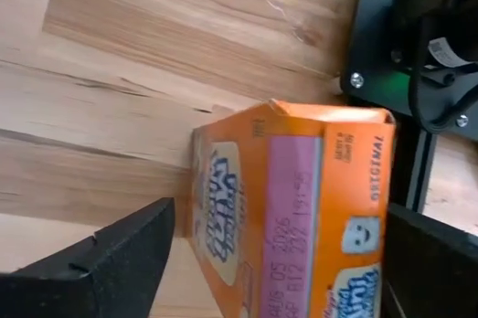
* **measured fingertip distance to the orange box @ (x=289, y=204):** 3.5 centimeters
